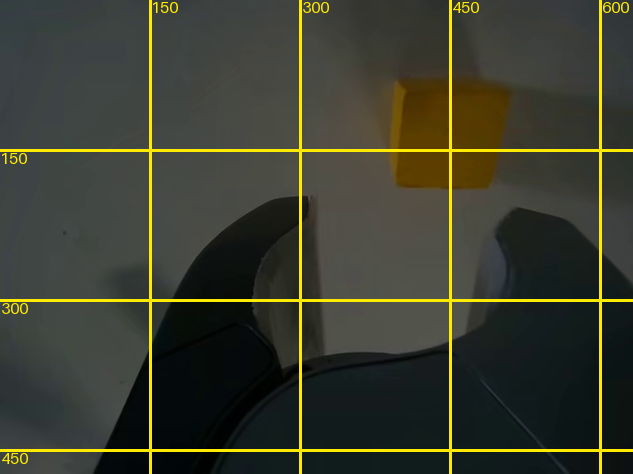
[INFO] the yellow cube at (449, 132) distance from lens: 0.153 m
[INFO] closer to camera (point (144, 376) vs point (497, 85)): Point (144, 376)
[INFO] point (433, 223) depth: 0.214 m
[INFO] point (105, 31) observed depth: 0.185 m
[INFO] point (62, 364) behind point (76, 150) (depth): 0.092 m
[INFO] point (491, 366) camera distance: 0.059 m
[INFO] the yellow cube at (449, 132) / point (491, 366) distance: 0.116 m
